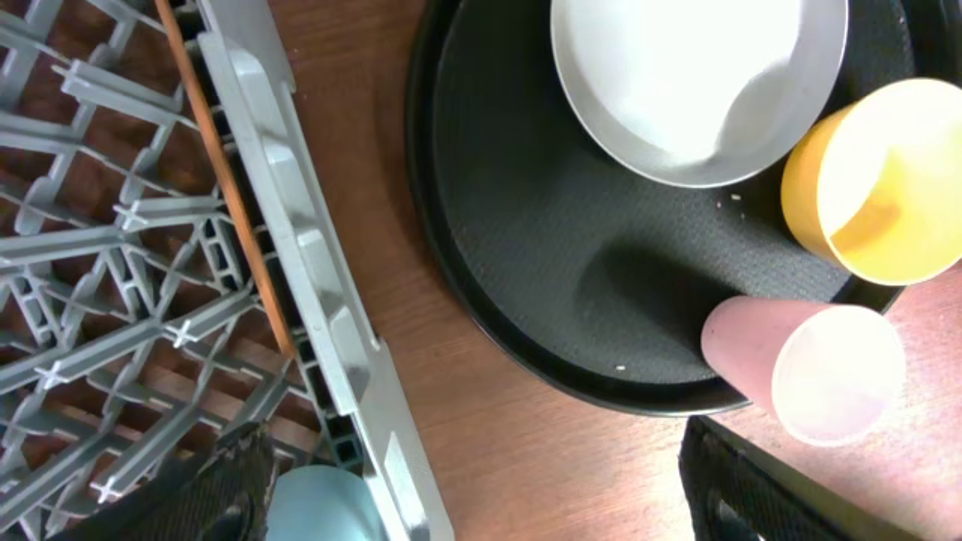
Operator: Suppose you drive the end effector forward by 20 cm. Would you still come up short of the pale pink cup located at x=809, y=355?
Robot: no
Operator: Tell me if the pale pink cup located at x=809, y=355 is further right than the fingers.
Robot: yes
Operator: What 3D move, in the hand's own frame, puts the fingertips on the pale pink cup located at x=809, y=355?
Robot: right: 17.5 cm, then down: 8.2 cm, then forward: 14.3 cm
